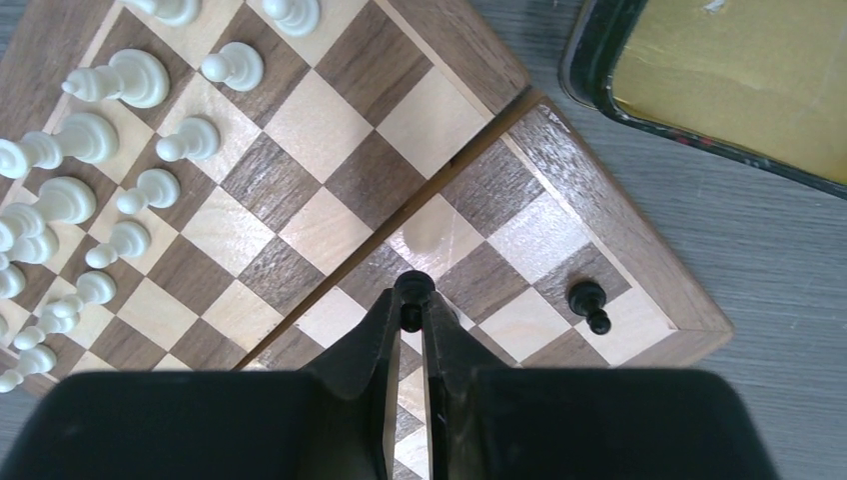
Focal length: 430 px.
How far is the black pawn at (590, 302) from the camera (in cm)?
17.4
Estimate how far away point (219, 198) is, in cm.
17.4
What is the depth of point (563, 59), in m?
0.165
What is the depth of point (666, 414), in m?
0.031
